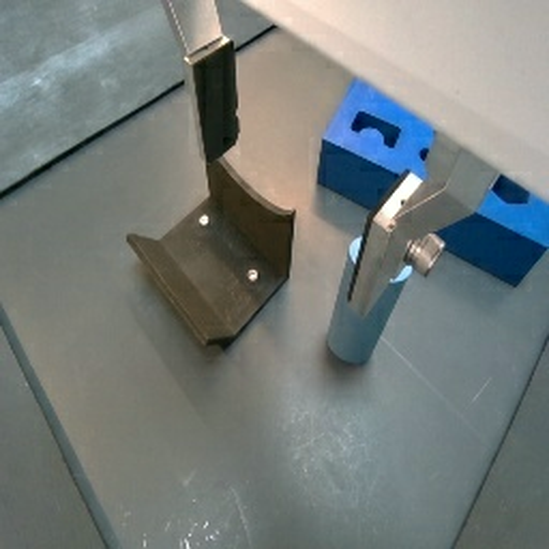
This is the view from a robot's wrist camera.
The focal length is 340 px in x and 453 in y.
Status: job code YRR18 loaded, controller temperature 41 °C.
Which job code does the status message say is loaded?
YRR18
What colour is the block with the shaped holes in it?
The block is blue.
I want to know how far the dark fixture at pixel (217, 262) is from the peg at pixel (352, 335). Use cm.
approx. 14.5 centimeters
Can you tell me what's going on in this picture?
A two-fingered metal gripper hovers over a grey work surface that holds a dark angled bracket, a light blue cylinder and a blue block with shaped cutouts.
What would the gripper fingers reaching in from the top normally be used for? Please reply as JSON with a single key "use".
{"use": "grasping and holding objects"}
